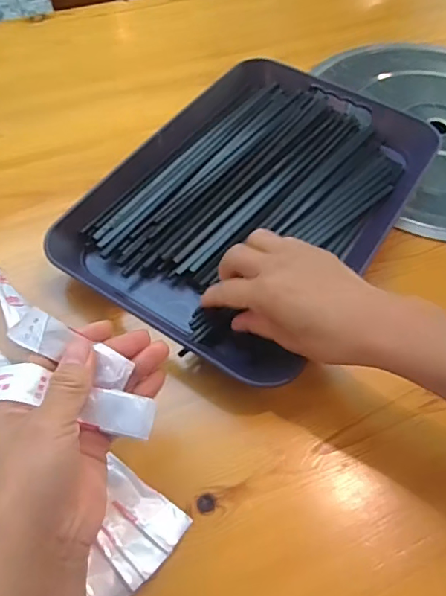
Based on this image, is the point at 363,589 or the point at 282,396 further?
the point at 282,396

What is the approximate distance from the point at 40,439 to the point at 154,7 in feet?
2.129

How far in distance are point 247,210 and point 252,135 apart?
0.100 meters

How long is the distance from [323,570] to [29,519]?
0.190 metres

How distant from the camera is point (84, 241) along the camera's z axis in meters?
0.435

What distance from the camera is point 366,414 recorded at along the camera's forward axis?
0.371 m

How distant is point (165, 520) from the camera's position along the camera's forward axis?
0.330m

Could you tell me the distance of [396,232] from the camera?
1.550ft

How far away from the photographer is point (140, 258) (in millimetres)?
421

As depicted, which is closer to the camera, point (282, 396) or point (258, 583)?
point (258, 583)

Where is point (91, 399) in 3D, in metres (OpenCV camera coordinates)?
(-0.077, 0.059, 0.294)

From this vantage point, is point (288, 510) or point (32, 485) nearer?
point (32, 485)

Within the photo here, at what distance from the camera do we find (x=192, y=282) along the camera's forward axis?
0.418m

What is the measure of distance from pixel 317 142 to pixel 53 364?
360 mm

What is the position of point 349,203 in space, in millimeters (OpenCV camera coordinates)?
(122, -91, 472)

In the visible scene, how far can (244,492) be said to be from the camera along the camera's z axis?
343 mm

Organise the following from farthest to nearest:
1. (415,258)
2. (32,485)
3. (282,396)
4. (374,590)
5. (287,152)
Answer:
1. (287,152)
2. (415,258)
3. (282,396)
4. (374,590)
5. (32,485)

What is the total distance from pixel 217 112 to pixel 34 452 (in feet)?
1.319

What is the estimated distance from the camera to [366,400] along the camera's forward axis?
0.373 m

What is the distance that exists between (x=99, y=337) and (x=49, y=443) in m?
0.071

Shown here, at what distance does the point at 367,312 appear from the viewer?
11.96 inches

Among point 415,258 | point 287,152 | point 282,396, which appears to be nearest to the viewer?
point 282,396

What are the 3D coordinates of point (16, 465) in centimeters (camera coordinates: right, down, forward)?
(-9.8, 8.0, 24.1)
